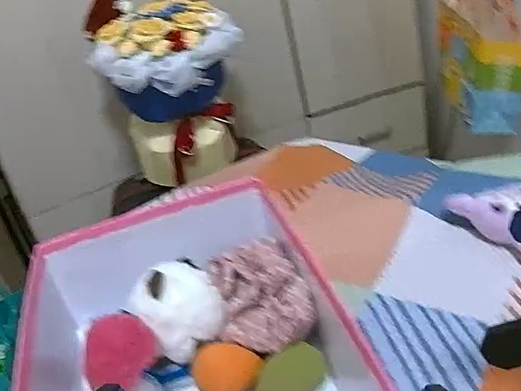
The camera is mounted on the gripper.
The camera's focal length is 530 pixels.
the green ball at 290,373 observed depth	14.8 in
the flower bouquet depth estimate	31.4 in
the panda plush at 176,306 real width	2.3 in
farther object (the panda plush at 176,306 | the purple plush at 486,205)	the purple plush
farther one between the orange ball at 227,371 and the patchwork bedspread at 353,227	the patchwork bedspread
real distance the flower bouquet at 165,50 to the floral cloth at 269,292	22.5 in
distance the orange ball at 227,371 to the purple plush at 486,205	11.7 in
